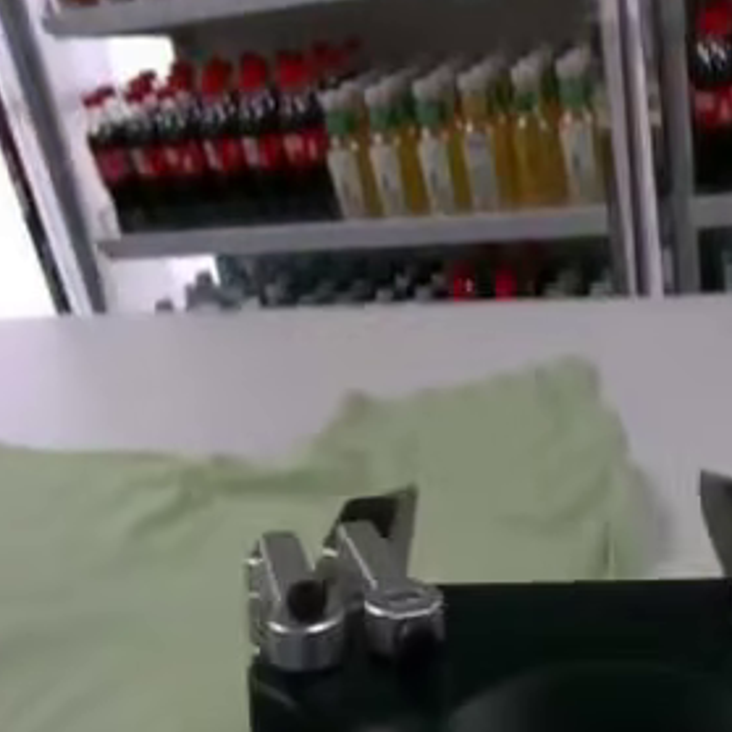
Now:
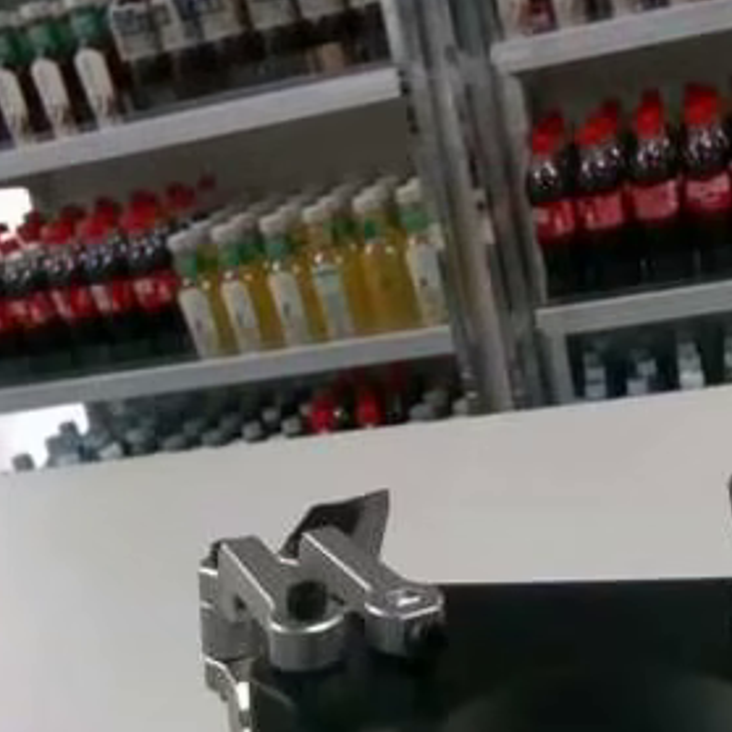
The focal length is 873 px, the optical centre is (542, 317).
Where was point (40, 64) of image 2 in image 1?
out of view
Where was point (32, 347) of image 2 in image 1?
[182, 196]
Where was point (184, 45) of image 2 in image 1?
out of view
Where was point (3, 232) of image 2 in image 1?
[154, 79]
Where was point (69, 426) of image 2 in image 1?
[207, 276]
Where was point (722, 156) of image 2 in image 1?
out of view
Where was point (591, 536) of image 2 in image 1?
out of view
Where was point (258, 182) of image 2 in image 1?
[401, 46]
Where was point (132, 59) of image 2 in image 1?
out of view
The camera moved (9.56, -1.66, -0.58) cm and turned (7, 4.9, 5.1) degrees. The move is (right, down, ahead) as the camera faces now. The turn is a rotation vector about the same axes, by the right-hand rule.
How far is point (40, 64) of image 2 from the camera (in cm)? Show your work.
Same point in image 1: out of view, so can't triangulate
Estimated depth ≈ 125.0 cm
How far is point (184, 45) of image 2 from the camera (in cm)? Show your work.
Same point in image 1: out of view, so can't triangulate
Estimated depth ≈ 122.1 cm
